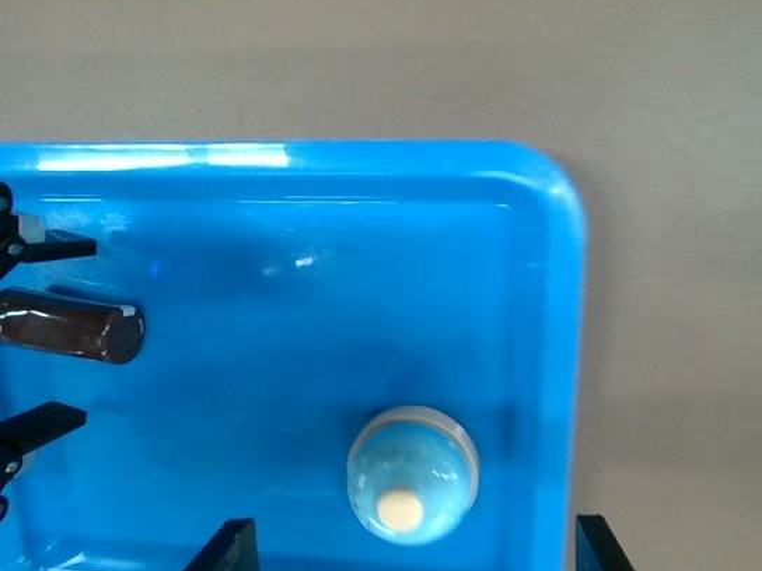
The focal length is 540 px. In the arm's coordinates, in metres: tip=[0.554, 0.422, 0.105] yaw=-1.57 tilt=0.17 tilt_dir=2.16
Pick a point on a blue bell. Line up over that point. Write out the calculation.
Blue bell: pixel (412, 476)
Going straight down, the gripper lands at: (456, 408)
Error right in the image ≈ -0.015 m
Error up in the image ≈ -0.019 m
Image right, in the arm's axes = (cos(yaw), sin(yaw)) = (cos(-1.57), sin(-1.57)) = (0.001, -1.000)
Image up, in the arm's axes = (-sin(yaw), cos(yaw)) = (1.000, 0.001)
Move = error right × image right + error up × image up = -0.015 × (0.001, -1.000) + (-0.019) × (1.000, 0.001) = (-0.019, 0.015) m
New position = tip + move = (0.554, 0.422) + (-0.019, 0.015) = (0.535, 0.437) m
Distance to move = √((-0.019)² + 0.015²) = 0.024 m
Lined up already (within 0.02 m)? 0.024 ≥ 0.02, so no
